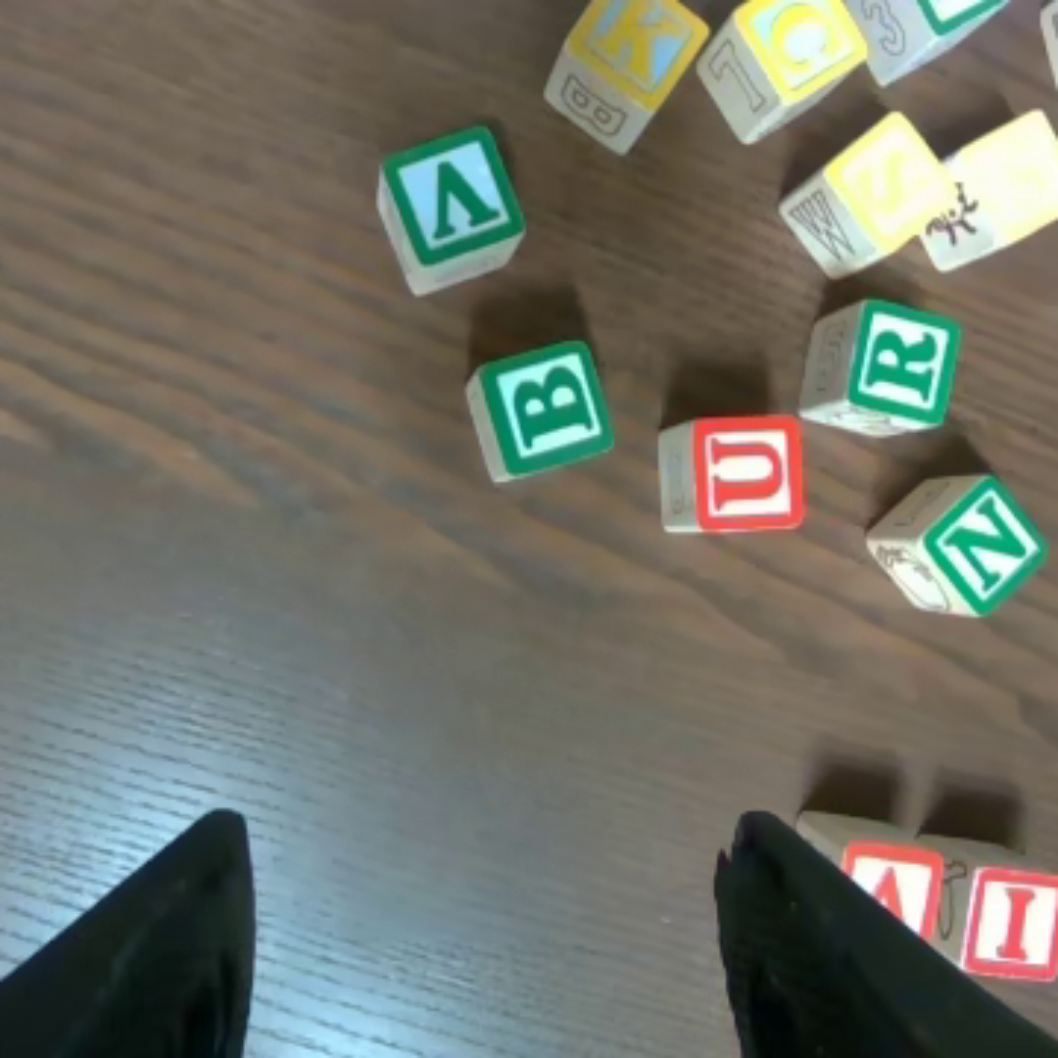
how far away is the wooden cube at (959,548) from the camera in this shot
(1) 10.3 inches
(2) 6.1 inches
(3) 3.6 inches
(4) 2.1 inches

1

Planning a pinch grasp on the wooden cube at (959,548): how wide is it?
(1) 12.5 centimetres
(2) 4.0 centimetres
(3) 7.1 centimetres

2

